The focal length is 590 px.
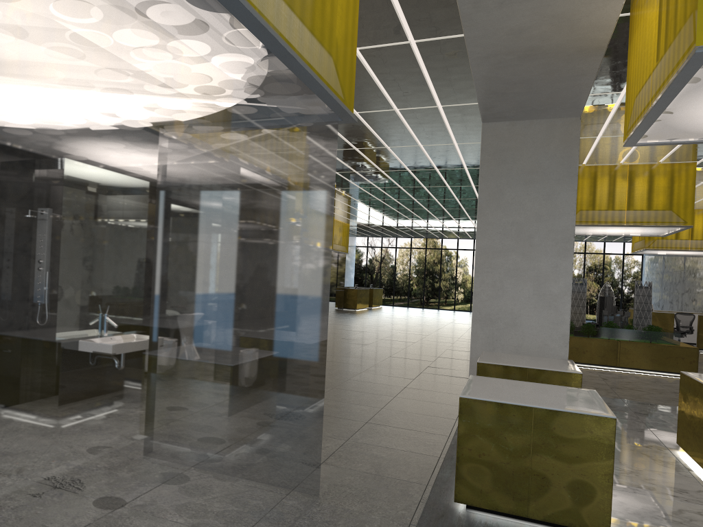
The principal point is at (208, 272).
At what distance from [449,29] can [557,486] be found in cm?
627

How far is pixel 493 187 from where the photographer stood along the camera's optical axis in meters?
11.1

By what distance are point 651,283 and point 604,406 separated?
55.1ft

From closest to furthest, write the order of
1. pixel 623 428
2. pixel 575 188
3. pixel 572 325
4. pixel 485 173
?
pixel 623 428 < pixel 575 188 < pixel 485 173 < pixel 572 325

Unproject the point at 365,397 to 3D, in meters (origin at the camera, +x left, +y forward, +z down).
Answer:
(-2.95, 11.10, 2.37)

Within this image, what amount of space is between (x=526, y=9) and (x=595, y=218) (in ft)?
42.7

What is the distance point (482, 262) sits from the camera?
1120 cm

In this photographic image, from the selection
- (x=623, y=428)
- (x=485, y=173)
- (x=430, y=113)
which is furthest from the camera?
(x=430, y=113)

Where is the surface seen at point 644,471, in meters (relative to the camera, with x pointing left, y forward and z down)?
(-5.50, 7.42, 2.53)

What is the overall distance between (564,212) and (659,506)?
5.89m

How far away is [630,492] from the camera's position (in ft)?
21.7

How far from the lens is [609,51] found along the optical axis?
8.90 m

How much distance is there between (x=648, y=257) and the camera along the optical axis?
40.3m

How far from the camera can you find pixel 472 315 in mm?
11262

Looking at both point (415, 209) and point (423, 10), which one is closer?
point (423, 10)

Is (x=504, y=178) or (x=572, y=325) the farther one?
(x=572, y=325)

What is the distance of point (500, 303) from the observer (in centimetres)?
1105

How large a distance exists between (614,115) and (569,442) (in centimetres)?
975

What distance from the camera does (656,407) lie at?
1162cm

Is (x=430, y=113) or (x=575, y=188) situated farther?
(x=430, y=113)

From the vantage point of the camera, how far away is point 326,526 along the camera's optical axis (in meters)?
5.28

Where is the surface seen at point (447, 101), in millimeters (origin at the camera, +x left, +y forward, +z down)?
(-4789, 11753, -3436)

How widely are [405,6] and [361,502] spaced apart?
6249mm
